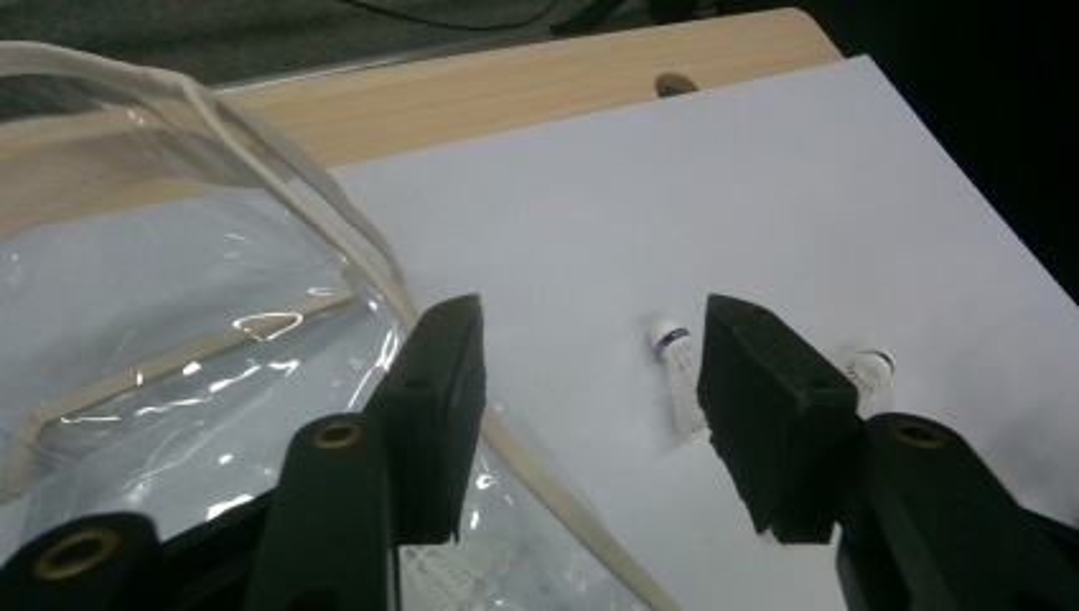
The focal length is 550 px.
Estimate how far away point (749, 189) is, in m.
0.477
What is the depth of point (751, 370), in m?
0.081
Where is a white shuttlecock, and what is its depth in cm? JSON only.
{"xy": [668, 337], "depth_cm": 36.7}
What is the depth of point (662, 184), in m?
0.453
